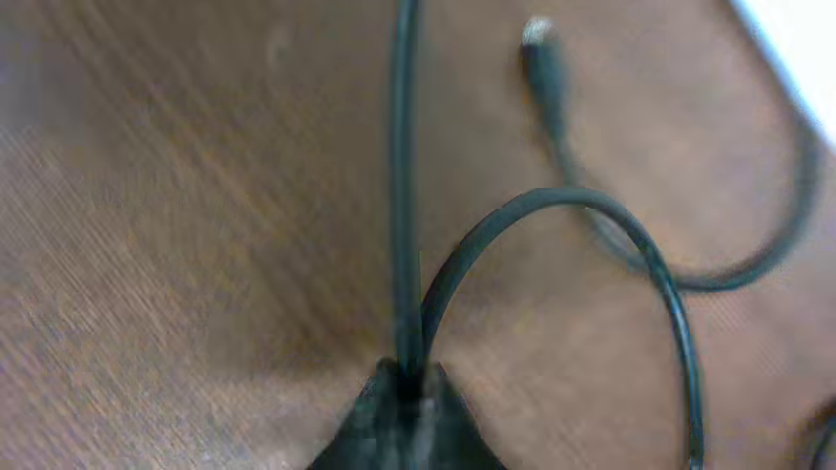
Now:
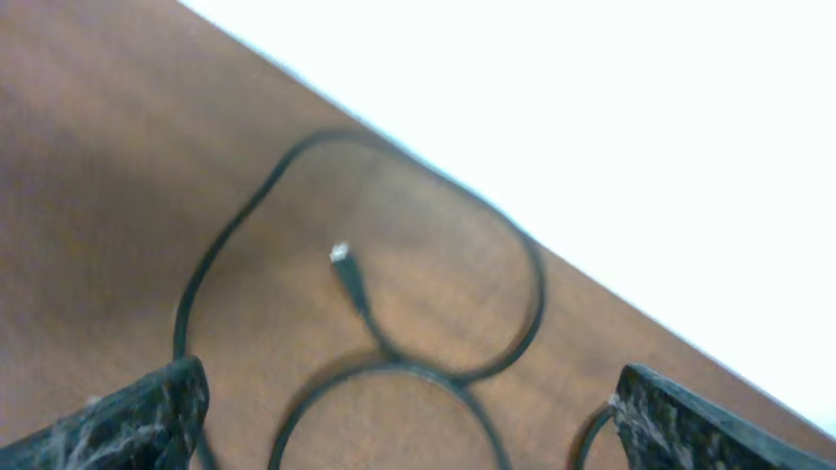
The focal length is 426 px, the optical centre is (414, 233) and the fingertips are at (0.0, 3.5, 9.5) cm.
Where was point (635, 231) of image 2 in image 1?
out of view
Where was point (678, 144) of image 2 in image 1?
out of view
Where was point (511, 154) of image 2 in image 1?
out of view
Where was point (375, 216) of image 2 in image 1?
out of view
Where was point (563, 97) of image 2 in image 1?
out of view
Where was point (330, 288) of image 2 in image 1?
[510, 82]
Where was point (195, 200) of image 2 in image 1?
out of view
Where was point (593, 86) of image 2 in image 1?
out of view
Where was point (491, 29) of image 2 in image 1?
out of view
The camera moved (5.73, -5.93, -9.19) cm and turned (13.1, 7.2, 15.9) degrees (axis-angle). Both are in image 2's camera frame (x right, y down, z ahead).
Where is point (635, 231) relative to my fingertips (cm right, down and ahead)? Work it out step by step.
In image 1: out of view, so can't triangulate
Depth by eye ≈ 29.7 cm
Right of the camera ≈ 15.6 cm
Down from the camera ≈ -0.1 cm
From the fingertips = (right, down, depth) - fingertips = (15.6, -0.1, 29.7) - (0.0, 3.5, 9.5) = (15.6, -3.6, 20.2) cm
Would the fingertips close on that exact spot? no
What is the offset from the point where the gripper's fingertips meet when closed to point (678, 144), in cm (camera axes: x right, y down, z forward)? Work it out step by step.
In image 1: out of view, so can't triangulate
Depth by eye ≈ 24.1 cm
Right of the camera ≈ 15.1 cm
Down from the camera ≈ -5.1 cm
From the fingertips = (right, down, depth) - fingertips = (15.1, -5.1, 24.1) - (0.0, 3.5, 9.5) = (15.1, -8.6, 14.6) cm
Would the fingertips close on that exact spot? no
